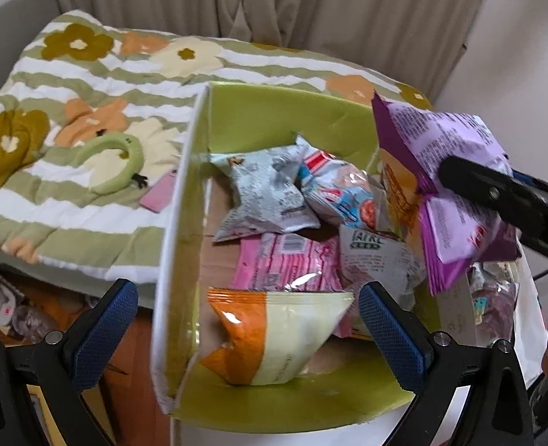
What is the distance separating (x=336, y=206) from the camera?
0.892 feet

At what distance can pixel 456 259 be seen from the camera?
110 mm

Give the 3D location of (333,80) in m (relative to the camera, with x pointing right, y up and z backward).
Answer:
(0.247, 0.561, -0.926)

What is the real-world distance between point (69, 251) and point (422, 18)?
1.693 metres

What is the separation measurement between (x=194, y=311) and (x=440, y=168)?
0.235 m

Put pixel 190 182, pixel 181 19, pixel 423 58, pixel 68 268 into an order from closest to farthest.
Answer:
pixel 190 182 < pixel 68 268 < pixel 181 19 < pixel 423 58

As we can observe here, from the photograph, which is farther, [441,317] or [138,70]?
[138,70]

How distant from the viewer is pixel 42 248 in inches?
14.93

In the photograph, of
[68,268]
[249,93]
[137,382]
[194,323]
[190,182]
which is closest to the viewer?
[190,182]

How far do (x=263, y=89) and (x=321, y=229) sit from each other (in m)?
0.172

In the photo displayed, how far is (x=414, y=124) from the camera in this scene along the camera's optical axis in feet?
0.431

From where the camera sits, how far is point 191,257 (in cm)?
22.1

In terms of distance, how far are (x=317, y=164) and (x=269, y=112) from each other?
0.085 meters

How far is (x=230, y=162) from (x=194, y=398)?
23.0 cm

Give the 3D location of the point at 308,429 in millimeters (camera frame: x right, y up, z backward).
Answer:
(22, -117, -115)

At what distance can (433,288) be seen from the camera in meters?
0.114

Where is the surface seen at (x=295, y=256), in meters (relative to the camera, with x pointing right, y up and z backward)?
(0.020, -0.031, -0.245)

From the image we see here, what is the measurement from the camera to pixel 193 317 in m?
0.235

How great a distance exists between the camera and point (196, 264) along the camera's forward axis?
9.66 inches

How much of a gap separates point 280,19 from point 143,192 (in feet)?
3.424

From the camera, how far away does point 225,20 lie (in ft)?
3.106

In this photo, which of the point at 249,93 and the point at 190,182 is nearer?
the point at 190,182
